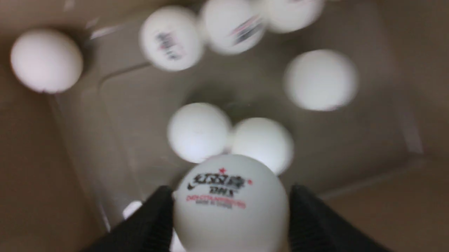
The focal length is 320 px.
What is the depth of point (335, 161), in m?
0.233
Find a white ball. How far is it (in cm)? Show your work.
Position in the image: (46, 53)
Opposite edges: (46, 29), (46, 92)
Apparent size = 92 - 29 = 63 px
Physical size ~ 3.7 cm
Distance from the camera = focal length * physical size / apparent size = 320 * 3.7 / 63 = 18.8 cm
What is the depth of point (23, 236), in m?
0.165
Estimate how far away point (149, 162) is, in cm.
22.5
